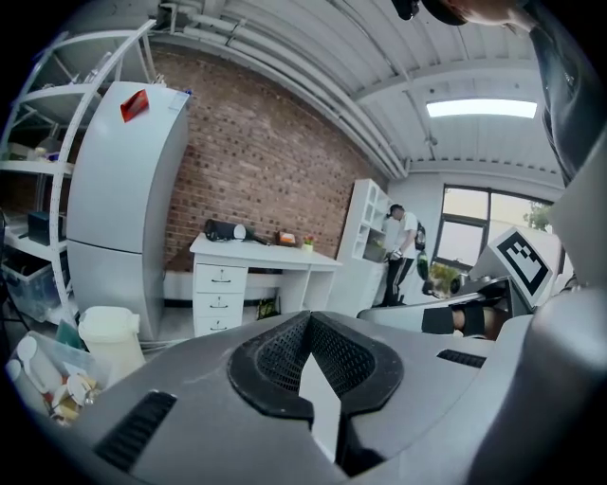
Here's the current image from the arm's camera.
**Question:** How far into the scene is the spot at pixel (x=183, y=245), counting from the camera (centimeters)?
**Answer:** around 100.7 cm

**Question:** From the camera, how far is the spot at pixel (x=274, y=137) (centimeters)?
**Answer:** around 125.5 cm

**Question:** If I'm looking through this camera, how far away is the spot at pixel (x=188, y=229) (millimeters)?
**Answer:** around 1011 mm

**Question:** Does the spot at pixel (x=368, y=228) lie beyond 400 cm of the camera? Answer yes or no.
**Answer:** no

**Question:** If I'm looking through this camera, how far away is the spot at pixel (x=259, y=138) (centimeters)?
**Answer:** around 117.3 cm

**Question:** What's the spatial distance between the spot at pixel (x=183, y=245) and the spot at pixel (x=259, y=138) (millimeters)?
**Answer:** around 1206 mm

